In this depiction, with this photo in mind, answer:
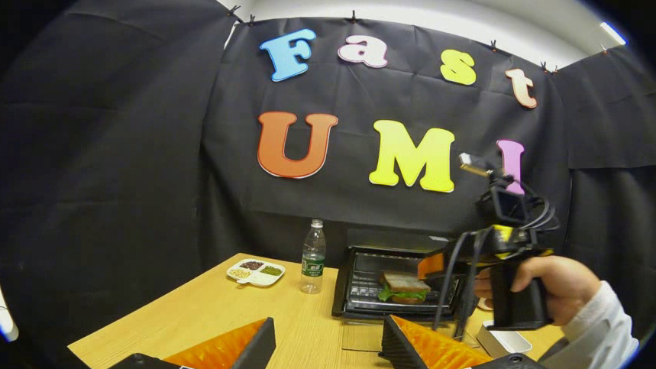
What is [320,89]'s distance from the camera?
0.921 meters

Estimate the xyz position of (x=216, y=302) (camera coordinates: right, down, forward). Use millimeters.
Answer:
(-249, 284, 433)

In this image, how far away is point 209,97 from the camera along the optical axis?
0.861 m

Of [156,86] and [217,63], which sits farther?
[217,63]

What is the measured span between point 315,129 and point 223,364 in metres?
0.892

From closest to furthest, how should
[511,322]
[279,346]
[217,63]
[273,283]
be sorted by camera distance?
[511,322] → [279,346] → [273,283] → [217,63]

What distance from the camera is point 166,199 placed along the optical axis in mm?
711

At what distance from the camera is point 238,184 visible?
2.885 ft

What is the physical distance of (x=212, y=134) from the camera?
2.866ft

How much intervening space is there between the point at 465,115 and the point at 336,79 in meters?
0.575

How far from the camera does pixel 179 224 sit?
758mm

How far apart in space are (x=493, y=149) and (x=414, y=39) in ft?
2.270

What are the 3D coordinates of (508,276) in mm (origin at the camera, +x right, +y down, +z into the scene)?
(191, 101, 186)

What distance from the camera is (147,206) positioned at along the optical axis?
633 mm

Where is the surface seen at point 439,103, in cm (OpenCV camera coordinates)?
(46.7, -40.9, 91.9)

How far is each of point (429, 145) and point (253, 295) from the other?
2.738ft

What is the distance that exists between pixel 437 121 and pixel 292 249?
0.817 meters

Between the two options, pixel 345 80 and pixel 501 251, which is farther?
pixel 345 80

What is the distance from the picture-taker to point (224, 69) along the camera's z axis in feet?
2.981

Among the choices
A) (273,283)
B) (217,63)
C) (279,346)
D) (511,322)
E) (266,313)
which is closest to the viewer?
(511,322)

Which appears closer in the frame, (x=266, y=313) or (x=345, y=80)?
(x=266, y=313)

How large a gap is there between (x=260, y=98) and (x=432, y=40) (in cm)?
90.0

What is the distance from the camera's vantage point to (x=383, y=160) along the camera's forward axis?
88.3 cm
